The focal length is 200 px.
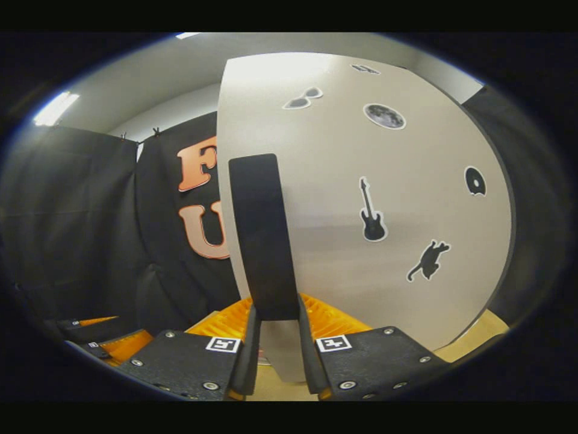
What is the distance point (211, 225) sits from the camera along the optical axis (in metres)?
0.816

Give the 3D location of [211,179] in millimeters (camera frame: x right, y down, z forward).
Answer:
(-364, -202, 840)

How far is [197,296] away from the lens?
0.761 meters

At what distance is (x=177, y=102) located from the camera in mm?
1187

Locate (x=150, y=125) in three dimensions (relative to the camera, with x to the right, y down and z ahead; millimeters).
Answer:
(-1106, -871, 1085)

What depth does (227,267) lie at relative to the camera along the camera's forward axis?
832 mm

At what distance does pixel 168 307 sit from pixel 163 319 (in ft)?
0.268

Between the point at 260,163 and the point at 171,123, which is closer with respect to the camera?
the point at 260,163

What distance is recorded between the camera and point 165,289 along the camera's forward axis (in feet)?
2.302

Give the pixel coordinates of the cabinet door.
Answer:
(371, 199)

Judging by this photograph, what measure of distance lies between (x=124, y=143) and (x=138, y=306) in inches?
37.56

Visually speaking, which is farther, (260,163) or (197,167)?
(197,167)

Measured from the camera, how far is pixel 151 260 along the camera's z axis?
0.694 metres

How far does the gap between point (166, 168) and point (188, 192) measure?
0.608 ft

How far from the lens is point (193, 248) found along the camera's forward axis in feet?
2.560

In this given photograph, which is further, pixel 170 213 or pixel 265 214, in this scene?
pixel 170 213

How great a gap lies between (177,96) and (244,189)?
6.244 feet

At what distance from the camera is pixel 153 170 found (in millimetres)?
727
